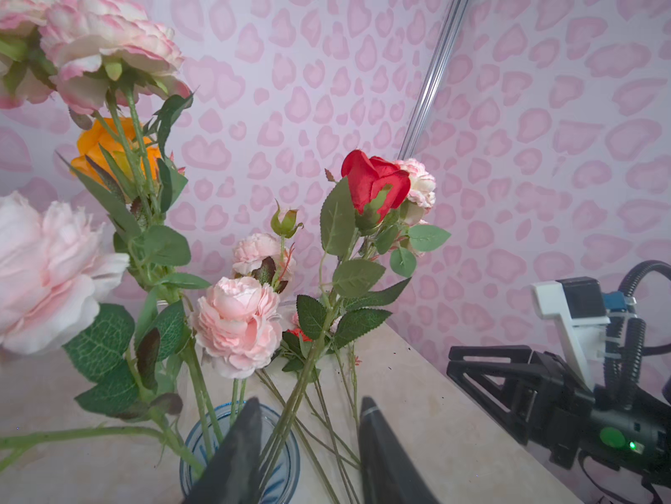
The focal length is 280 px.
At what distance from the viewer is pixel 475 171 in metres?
0.803

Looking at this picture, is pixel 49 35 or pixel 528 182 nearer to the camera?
pixel 49 35

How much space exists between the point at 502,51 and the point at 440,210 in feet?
1.276

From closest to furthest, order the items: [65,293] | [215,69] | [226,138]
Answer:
[65,293]
[215,69]
[226,138]

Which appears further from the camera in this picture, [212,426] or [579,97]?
[579,97]

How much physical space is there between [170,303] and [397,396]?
0.618 metres

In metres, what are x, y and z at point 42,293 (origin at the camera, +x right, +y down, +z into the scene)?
(-0.109, 0.014, 0.094)

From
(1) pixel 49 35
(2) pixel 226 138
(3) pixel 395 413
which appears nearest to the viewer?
(1) pixel 49 35

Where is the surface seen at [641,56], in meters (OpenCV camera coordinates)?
(0.569, -0.344, 0.593)

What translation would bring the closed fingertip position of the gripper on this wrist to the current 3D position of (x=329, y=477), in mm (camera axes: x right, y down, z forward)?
(-2, 291, 366)

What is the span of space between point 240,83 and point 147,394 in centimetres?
57.5

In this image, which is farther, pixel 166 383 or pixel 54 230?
pixel 166 383

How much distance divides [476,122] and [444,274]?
40.0 centimetres

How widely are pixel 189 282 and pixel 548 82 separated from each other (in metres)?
0.852

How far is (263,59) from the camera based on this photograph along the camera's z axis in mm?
571

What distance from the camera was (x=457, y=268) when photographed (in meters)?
0.844

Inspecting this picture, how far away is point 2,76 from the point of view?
6.26 inches

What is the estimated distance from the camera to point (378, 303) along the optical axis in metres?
0.257

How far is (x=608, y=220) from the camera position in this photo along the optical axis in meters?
0.628

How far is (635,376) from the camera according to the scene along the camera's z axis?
0.261 metres

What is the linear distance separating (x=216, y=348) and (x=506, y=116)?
83.8 centimetres

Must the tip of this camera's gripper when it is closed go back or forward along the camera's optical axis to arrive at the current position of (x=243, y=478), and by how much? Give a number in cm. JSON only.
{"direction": "back", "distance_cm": 2.6}

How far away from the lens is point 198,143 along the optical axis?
55.3 centimetres

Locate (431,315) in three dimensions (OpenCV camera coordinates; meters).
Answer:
(0.288, 0.182, 0.902)

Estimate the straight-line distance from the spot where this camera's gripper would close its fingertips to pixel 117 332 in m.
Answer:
0.110

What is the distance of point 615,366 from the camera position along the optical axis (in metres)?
0.267

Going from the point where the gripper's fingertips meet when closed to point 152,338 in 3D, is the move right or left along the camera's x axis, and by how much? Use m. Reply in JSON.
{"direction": "left", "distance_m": 0.097}
